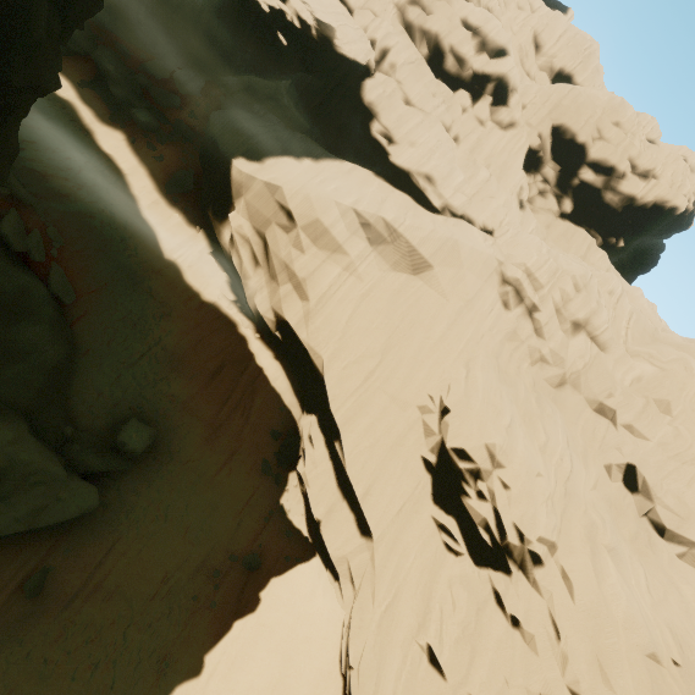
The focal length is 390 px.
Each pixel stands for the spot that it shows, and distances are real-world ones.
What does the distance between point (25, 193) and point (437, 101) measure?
22735 millimetres

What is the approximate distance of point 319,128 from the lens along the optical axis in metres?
28.7

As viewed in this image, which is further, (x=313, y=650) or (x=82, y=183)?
(x=82, y=183)

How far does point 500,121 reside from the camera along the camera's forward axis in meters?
27.6

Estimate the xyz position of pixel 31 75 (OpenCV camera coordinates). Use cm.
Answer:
(-724, -623, 930)

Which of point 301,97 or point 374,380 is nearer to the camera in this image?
point 374,380

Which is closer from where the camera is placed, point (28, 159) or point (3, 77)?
point (3, 77)

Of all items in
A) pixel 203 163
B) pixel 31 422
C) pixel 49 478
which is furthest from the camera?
pixel 203 163

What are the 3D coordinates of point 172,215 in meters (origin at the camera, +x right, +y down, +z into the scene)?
(-9.96, -7.52, 22.83)

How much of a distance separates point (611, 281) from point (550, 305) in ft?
21.5

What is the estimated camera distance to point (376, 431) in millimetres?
17905

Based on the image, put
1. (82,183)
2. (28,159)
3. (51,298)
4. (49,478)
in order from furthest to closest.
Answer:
1. (82,183)
2. (28,159)
3. (51,298)
4. (49,478)

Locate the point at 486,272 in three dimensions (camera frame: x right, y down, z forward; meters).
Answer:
(7.50, -3.98, 20.86)

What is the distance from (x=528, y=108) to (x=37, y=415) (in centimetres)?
3433

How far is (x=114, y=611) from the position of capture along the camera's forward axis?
13420 mm

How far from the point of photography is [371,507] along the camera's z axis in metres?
16.7

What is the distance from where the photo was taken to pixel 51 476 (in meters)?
11.8

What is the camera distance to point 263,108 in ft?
95.0

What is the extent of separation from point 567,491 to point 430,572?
6.96 m

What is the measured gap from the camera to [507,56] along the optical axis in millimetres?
26790

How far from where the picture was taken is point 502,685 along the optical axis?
1368 centimetres

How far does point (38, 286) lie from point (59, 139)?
10281 mm

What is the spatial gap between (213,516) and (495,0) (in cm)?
4245
